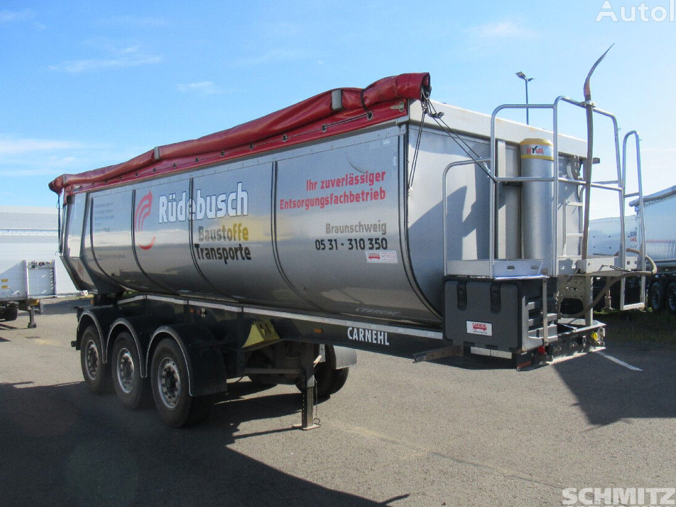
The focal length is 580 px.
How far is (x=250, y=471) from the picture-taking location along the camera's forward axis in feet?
17.1

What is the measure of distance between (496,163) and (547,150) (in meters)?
0.44

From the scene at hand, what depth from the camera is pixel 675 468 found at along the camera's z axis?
4883 mm

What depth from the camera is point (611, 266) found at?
442 centimetres

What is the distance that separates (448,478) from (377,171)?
104 inches

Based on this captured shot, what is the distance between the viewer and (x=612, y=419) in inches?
248

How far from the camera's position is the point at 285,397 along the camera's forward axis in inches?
307

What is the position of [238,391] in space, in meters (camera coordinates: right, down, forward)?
(-1.38, 1.93, 8.14)

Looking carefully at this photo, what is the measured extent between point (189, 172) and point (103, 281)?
3.45 meters

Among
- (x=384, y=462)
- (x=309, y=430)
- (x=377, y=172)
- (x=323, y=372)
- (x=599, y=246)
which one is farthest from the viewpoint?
(x=599, y=246)

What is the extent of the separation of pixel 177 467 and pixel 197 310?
2214mm

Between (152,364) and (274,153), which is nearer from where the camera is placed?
(274,153)

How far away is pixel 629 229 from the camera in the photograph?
20.2 meters

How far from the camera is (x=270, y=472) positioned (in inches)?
204

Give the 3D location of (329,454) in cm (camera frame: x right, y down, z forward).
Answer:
(-8, 193, 556)

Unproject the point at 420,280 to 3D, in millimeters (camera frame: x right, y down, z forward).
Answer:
(600, 199, 4219)

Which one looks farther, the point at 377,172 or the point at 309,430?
the point at 309,430

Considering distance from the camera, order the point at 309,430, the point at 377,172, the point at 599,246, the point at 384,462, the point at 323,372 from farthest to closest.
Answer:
the point at 599,246 > the point at 323,372 > the point at 309,430 > the point at 384,462 > the point at 377,172

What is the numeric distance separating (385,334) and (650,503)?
93.7 inches

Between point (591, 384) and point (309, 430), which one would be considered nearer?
point (309, 430)

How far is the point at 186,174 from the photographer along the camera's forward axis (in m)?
6.92

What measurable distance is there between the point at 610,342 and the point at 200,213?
8.89m

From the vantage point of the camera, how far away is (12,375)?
389 inches
